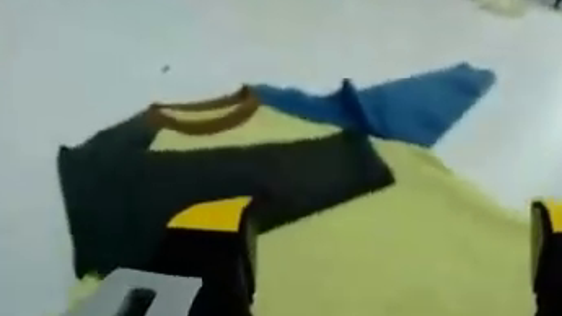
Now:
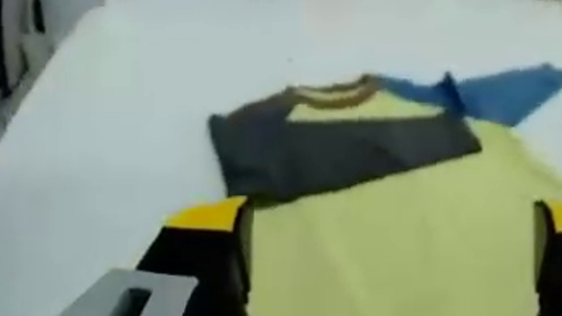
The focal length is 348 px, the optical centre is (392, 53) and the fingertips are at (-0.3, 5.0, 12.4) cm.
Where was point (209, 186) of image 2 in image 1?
[57, 242]
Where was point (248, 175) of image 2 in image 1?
[100, 229]
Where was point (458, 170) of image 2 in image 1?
[366, 210]
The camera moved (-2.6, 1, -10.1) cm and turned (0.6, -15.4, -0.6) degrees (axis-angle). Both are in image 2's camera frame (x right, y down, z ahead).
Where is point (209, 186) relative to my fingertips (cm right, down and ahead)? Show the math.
Match in image 1: (57, 242)
Lens distortion: too large to triangulate
Estimated depth ≈ 28.9 cm
Right of the camera ≈ -18.0 cm
Down from the camera ≈ 13.1 cm
Offset = (right, down, depth) - fingertips = (-18.0, 13.1, 28.9) - (-0.3, 5.0, 12.4) = (-17.7, 8.1, 16.5) cm
Between the fingers? no
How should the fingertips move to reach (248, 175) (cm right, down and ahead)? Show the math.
Match in image 1: (100, 229)
Lens distortion: too large to triangulate
Estimated depth ≈ 30.0 cm
Right of the camera ≈ -13.9 cm
Down from the camera ≈ 11.8 cm
Offset = (right, down, depth) - fingertips = (-13.9, 11.8, 30.0) - (-0.3, 5.0, 12.4) = (-13.6, 6.8, 17.6) cm
Between the fingers? no
